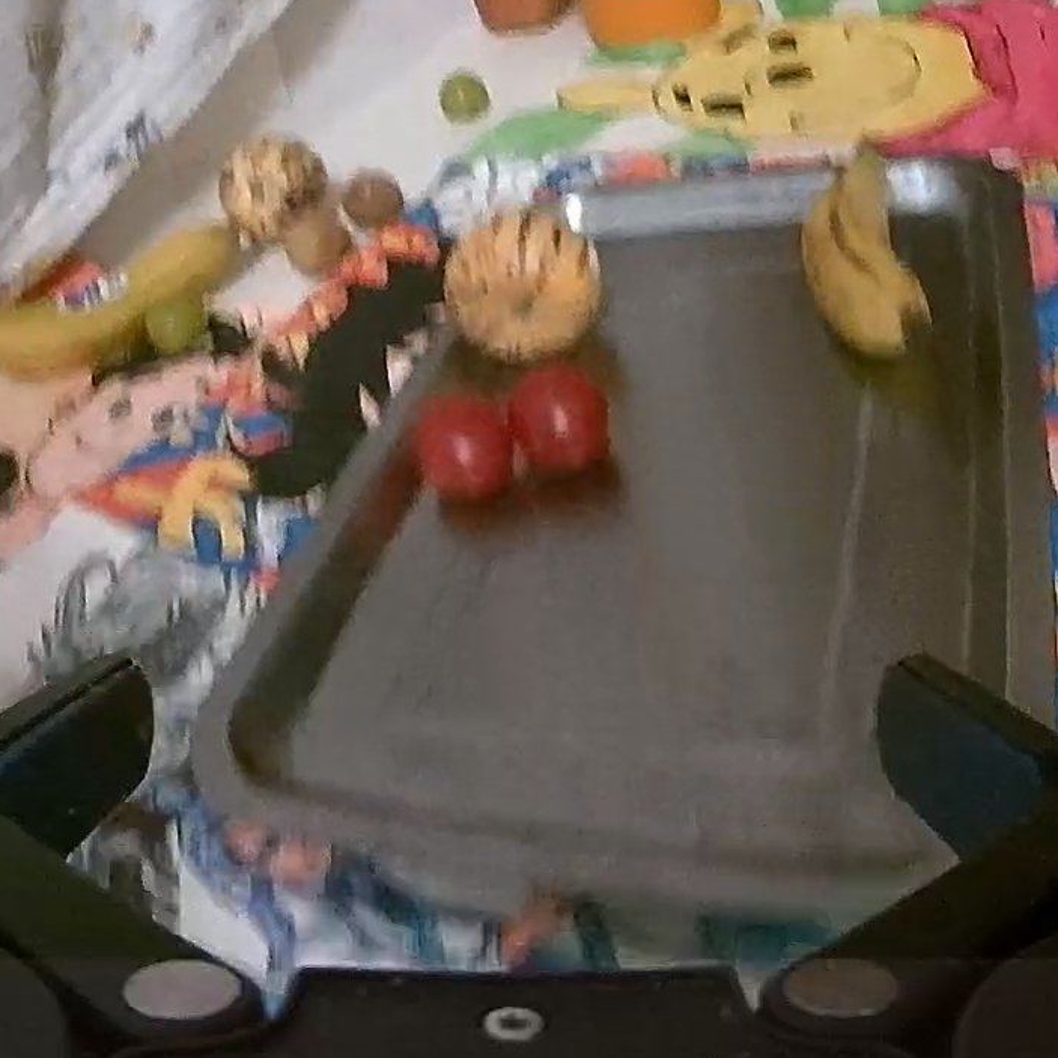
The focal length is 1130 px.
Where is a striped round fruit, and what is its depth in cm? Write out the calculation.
Position in the image: (521, 280)
Endpoints: (445, 299), (599, 275)
Size in pixels = sqrt((599 - 445)**2 + (299 - 275)**2) = 156 px
Actual size ~ 5.3 cm
Depth = focal length * actual size / size in pixels = 1130 * 5.3 / 156 = 38.4 cm
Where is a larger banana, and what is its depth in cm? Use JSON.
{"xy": [65, 336], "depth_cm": 45.6}
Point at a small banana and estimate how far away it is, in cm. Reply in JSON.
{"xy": [861, 264], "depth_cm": 33.4}
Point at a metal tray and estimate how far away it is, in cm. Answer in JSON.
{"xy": [655, 715], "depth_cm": 26.2}
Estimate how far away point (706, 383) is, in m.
0.361
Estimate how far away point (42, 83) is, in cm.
46.7
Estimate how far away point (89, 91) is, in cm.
49.5
